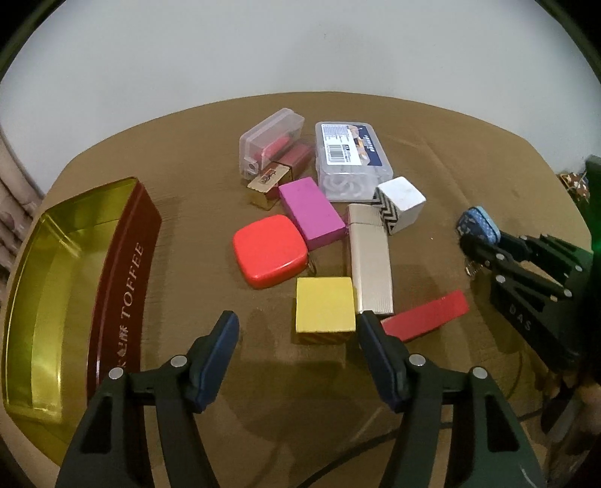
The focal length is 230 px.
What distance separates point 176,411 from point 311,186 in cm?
18.6

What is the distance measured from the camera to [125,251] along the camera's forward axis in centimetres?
13.9

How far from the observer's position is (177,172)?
24.5 centimetres

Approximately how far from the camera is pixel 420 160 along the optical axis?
247 mm

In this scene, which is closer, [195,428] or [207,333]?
[195,428]

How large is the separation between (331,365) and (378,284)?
2.43 inches

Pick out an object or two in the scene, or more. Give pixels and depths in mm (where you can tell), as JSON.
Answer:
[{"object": "small clear box", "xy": [270, 145]}, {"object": "labelled clear box", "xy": [351, 161]}, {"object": "yellow block", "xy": [324, 308], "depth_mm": 127}, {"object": "open gold-lined toffee tin", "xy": [124, 270], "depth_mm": 135}, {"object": "white zigzag cube", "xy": [401, 203], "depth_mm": 165}, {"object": "gold metal case", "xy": [369, 263], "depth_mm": 156}]

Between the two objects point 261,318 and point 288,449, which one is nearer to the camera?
point 288,449

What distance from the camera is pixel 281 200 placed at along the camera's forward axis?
201mm

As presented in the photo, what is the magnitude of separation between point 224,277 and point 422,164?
255 millimetres

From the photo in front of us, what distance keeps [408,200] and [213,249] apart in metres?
0.163

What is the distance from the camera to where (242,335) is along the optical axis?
0.491ft

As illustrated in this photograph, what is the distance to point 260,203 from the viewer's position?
205mm

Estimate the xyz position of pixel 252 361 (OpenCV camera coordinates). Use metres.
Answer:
(-0.031, 0.071, 0.140)

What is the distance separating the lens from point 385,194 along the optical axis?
0.559 ft

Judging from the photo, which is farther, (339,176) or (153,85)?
(153,85)

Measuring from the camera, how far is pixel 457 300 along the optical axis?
126 mm

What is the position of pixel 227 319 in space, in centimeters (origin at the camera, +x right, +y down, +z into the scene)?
(-3.2, 2.9, 9.7)
